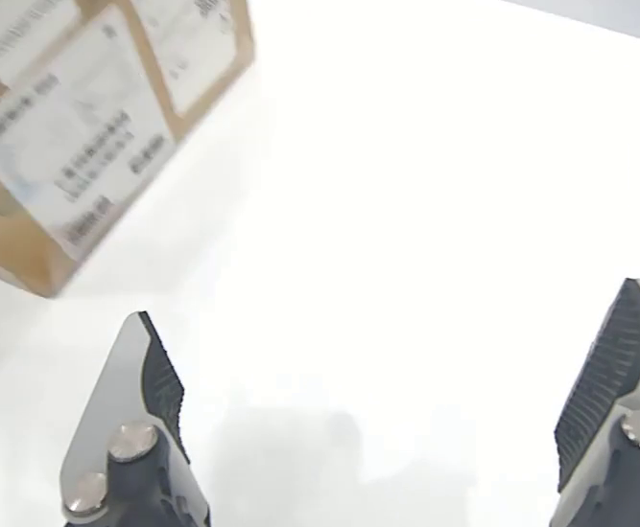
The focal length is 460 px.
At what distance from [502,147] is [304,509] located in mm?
256

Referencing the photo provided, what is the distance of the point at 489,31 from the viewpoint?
1.237ft

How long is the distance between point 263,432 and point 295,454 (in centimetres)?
1.9

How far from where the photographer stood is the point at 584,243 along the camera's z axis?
0.894ft

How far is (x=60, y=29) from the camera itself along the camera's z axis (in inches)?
8.67

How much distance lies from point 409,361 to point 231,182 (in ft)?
0.533

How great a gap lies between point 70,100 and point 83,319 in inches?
4.54

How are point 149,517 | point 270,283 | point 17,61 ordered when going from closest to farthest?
point 149,517 → point 17,61 → point 270,283

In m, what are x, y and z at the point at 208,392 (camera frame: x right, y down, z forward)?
(-0.056, 0.067, 0.251)

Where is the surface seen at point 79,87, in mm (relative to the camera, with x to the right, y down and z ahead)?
(-115, -83, 242)

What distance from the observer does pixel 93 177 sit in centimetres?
27.4

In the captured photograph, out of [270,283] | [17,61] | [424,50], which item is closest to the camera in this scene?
[17,61]

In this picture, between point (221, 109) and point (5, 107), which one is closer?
point (5, 107)

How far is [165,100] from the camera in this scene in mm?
299

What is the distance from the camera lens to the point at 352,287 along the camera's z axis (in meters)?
0.272

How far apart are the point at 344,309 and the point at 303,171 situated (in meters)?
0.102

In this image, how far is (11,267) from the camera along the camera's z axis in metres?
0.252

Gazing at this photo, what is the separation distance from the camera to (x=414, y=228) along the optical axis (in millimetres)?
287

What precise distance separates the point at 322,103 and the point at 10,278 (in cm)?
21.6

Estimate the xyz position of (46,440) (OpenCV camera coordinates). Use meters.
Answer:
(-0.131, 0.086, 0.246)

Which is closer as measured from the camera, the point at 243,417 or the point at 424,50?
the point at 243,417

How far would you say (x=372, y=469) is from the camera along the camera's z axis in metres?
0.224

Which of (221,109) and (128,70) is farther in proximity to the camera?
(221,109)
